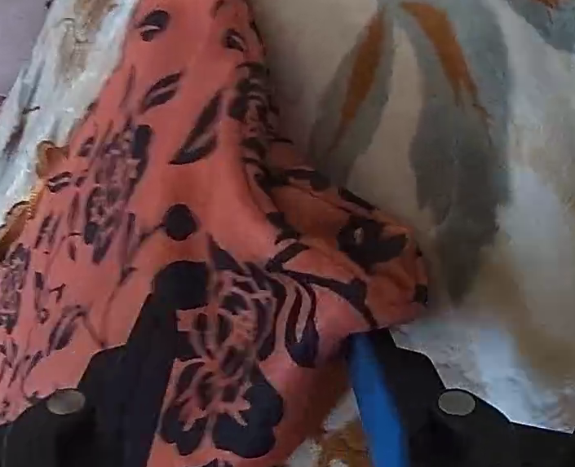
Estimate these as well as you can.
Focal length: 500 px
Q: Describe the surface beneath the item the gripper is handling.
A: It is a pale, cream-coloured fabric with a grey and brown leaf-like print.
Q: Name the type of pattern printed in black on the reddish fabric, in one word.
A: Floral
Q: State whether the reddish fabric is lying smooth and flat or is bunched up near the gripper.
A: Bunched up
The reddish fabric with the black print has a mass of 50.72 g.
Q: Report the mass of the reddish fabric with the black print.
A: 50.72 g
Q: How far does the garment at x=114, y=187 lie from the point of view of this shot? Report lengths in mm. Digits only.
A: 213
